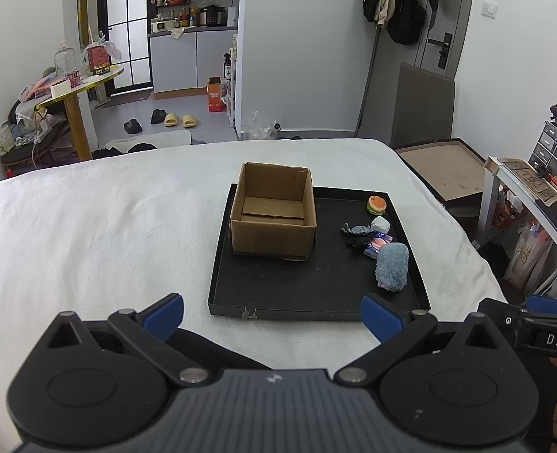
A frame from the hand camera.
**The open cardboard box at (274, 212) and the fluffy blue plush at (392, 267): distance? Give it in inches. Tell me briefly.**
About 10.7 inches.

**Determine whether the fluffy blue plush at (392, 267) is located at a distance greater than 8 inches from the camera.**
yes

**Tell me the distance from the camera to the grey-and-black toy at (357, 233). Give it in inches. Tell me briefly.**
Maybe 21.4 inches.

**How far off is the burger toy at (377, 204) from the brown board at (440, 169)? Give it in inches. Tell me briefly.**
Close to 17.6 inches.

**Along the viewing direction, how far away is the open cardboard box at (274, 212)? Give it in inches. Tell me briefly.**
Around 23.0 inches.

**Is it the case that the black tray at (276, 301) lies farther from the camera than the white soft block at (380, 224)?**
no

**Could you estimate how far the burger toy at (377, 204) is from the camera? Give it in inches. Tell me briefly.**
24.4 inches from the camera.

